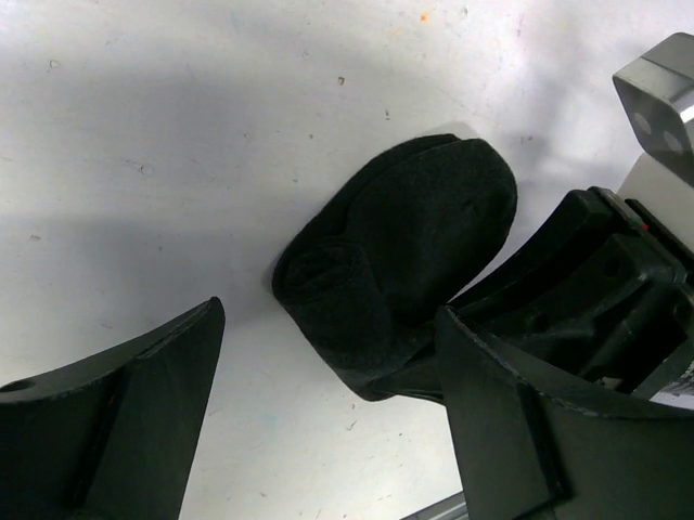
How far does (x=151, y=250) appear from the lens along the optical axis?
0.142m

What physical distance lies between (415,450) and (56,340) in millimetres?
234

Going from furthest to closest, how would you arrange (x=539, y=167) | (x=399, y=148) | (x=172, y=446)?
(x=539, y=167), (x=399, y=148), (x=172, y=446)

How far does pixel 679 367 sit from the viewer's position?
156 millimetres

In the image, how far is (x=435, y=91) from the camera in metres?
0.181

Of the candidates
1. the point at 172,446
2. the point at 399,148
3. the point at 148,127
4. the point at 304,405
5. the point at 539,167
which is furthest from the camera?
the point at 539,167

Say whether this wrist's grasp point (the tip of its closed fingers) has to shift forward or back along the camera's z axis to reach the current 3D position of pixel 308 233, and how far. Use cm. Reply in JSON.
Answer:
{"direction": "forward", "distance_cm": 2.4}

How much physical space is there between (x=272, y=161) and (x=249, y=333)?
0.235 feet

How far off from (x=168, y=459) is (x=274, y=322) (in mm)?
83

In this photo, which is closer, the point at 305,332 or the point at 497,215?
the point at 305,332

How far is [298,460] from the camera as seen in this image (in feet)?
0.745

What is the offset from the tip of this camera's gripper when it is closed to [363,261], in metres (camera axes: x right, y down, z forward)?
(0.013, -0.018, 0.016)

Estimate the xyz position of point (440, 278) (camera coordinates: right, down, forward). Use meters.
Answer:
(0.047, 0.008, 0.211)

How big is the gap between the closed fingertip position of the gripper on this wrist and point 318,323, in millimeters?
20

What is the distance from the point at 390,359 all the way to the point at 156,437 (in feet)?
0.347

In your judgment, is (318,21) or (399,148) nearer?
(318,21)

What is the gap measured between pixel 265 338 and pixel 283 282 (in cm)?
3.0

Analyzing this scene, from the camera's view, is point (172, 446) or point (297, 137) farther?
point (297, 137)

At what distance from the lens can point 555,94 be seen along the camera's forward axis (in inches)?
8.85

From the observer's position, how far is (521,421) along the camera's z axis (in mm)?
76

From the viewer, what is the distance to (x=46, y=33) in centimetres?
10.7

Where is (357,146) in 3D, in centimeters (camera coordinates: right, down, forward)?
(0.5, -4.7, 17.1)

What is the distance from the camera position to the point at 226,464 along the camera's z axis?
0.199 m

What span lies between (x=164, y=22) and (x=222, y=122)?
0.105 ft

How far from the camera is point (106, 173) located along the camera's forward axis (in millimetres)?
126

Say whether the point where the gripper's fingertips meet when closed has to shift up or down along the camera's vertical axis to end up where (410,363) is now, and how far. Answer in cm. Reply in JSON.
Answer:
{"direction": "down", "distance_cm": 2.8}

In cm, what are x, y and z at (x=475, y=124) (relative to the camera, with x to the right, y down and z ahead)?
(6.2, -6.6, 20.1)
